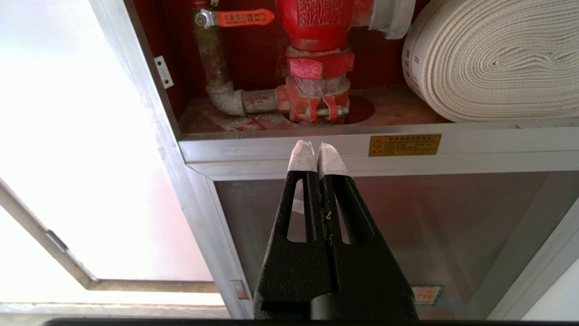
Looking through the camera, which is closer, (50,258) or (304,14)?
(304,14)

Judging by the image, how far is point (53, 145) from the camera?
71.2cm

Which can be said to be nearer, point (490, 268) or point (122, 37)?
point (122, 37)

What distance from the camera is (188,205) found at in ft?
1.630

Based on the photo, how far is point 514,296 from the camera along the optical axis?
0.608 m

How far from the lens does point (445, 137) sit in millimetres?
383

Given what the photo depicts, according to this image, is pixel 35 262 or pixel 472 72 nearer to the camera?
pixel 472 72

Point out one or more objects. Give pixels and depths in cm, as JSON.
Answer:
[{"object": "aluminium sill", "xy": [406, 159], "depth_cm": 40.6}]

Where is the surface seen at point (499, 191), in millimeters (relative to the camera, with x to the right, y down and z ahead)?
(313, 40, 438)

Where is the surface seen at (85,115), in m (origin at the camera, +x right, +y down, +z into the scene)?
(-0.457, -0.111, 0.651)

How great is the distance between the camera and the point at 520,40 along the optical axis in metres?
0.343

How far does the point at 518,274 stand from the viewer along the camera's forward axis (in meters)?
0.570

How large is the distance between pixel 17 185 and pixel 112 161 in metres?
0.329

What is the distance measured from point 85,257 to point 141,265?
197 millimetres

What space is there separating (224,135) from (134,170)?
1.496 ft

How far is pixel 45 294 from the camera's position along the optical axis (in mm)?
1146

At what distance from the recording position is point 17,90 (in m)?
0.623

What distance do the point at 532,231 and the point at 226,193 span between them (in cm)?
51.4
